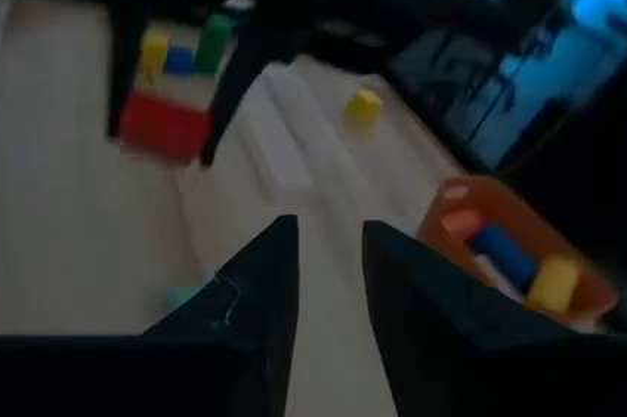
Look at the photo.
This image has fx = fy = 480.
In pixel coordinates, is x of the red block at (164,127) minus x of the blue block at (494,244) positive or negative?
Answer: Negative
Would moving the gripper left in the camera's view bring it closer to the blue block at (494,244)?
Answer: No
Is the gripper's horizontal pixel coordinate larger or smaller than the red block at (164,127)'s, when x is measured from the left edge of the camera image?
Answer: Larger
If pixels are streamed from the bottom row upward, does the red block at (164,127) arrive before the blue block at (494,244)?
Answer: No
